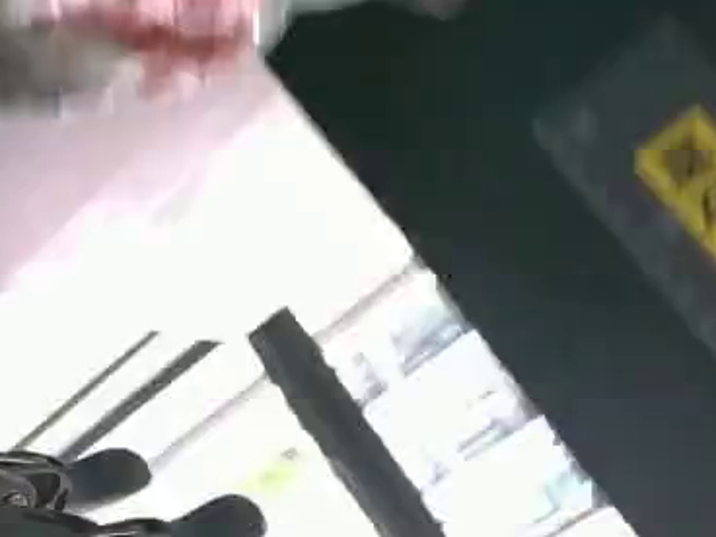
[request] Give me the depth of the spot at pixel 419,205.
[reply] Approximately 28.0 centimeters
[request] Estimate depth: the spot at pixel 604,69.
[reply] Approximately 27.1 centimeters
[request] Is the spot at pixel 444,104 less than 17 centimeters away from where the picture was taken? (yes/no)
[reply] No
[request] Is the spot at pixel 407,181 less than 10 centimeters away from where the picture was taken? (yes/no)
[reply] No
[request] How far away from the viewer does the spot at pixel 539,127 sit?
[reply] Approximately 27.3 centimeters
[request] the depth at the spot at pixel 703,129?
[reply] Approximately 26.1 centimeters
